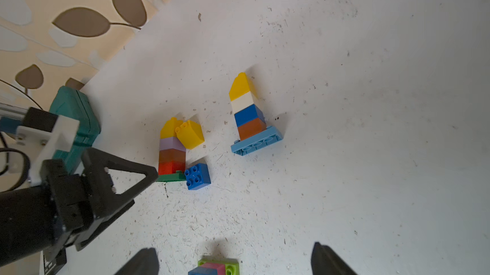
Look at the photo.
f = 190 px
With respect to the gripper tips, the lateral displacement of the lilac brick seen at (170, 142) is 0.103 meters left.
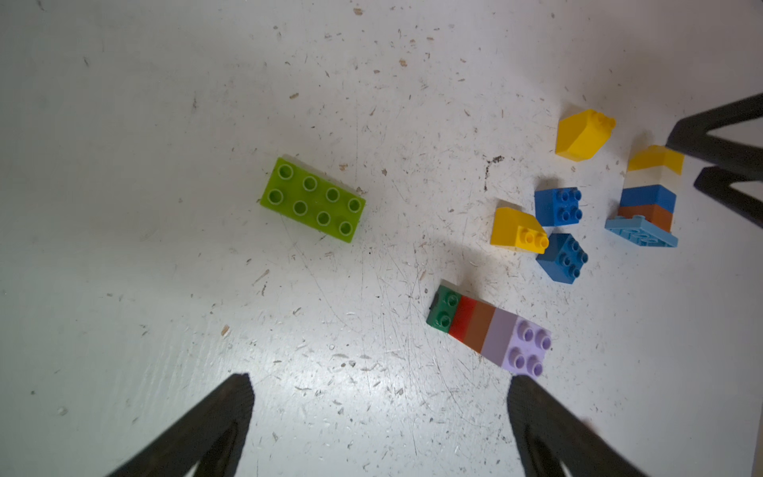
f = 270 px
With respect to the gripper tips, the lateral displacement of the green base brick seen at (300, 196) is 0.052 meters left.
